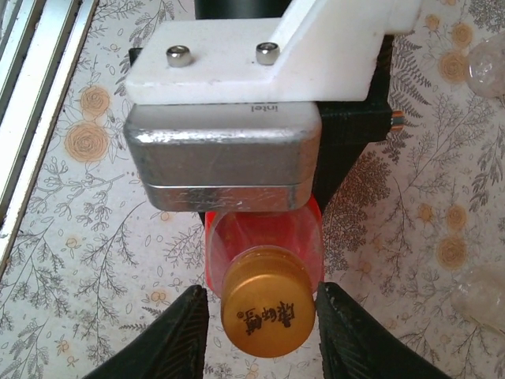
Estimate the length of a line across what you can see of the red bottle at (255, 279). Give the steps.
Actual span ≈ 5.5 cm
Opposite edges: (208, 283), (323, 275)
Apparent span = √((323 - 208)² + (283 - 275)²) = 115 px
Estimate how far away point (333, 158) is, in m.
0.129
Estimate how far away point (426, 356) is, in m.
0.337
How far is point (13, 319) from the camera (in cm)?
27.8
